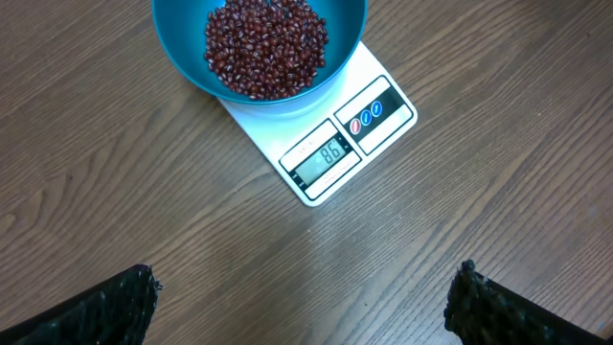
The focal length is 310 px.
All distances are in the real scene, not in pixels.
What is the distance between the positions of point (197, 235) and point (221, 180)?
6.2 centimetres

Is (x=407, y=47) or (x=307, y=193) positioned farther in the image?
(x=407, y=47)

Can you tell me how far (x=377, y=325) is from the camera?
32.2cm

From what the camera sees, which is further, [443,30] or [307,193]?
[443,30]

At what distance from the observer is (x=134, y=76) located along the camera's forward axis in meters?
0.335

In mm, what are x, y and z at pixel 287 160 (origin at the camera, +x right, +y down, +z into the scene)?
(-20, -13, 310)

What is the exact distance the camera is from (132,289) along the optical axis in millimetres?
84

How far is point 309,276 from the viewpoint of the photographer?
0.323 meters

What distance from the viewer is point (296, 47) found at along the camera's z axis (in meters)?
0.290

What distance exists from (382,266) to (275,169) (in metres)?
0.153

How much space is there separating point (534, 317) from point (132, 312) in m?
0.098

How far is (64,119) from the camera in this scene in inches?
12.94

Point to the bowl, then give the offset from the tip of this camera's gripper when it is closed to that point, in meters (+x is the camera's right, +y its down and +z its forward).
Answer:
(350,43), offset (0.036, -0.142, 0.163)

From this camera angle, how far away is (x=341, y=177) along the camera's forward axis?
0.317 m

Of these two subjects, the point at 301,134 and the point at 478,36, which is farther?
the point at 478,36

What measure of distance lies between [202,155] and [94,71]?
0.496 ft

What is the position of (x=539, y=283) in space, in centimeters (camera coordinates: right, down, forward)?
(24.9, 11.8, 33.1)

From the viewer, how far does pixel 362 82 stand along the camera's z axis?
31.8cm

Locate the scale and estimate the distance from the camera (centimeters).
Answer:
(388,105), 32.1 centimeters
